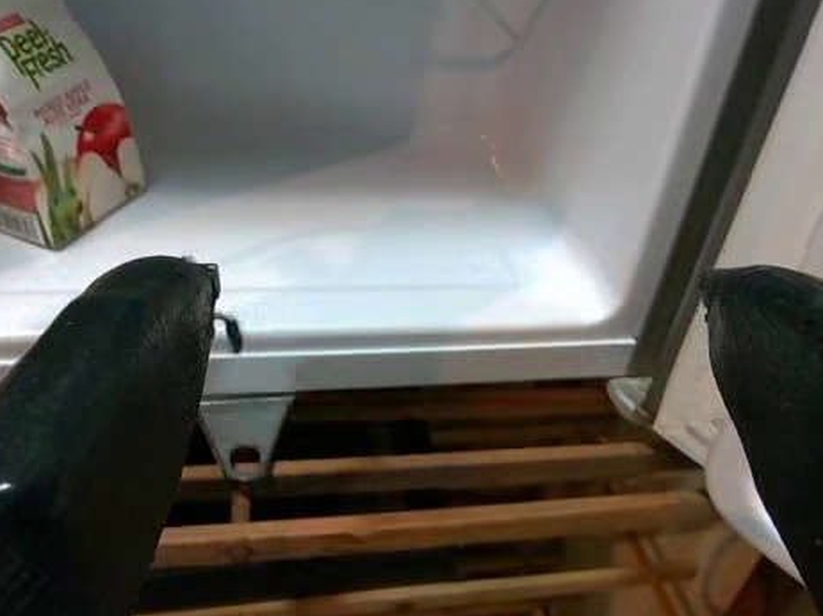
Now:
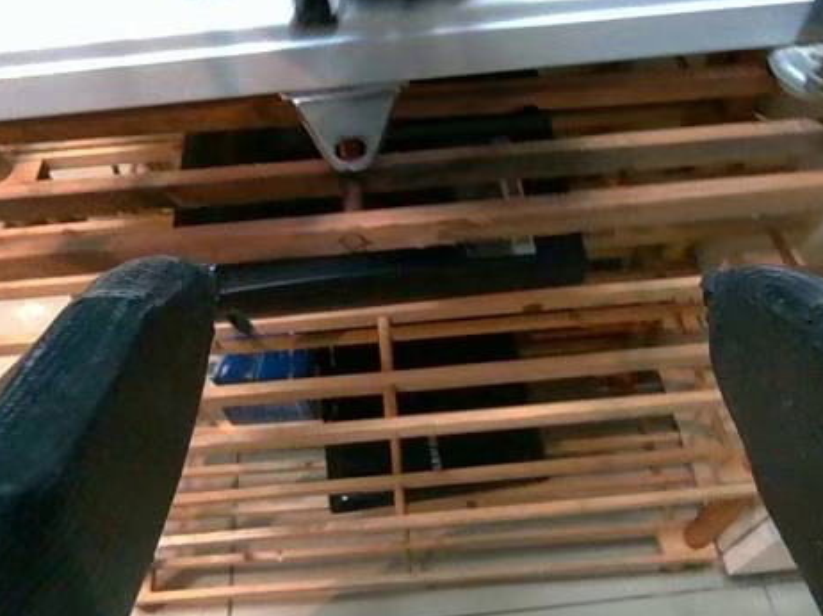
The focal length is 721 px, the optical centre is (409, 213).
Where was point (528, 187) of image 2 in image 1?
[405, 502]
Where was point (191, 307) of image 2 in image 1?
on the gripper
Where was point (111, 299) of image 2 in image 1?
on the gripper
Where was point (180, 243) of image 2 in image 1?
hidden
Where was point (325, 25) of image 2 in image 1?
[232, 339]
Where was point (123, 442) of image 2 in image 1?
on the gripper
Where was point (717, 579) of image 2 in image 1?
out of view
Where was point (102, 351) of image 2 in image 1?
on the gripper
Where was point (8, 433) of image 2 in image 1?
on the gripper
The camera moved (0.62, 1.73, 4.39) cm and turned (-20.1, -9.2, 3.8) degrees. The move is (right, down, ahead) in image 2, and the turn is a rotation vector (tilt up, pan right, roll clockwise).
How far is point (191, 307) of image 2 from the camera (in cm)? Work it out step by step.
Same point in image 1: it moves with the camera, so can't triangulate
Depth by eye ≈ 8.6 cm
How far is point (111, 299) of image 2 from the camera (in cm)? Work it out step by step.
Same point in image 1: it moves with the camera, so can't triangulate
Depth by eye ≈ 7.6 cm
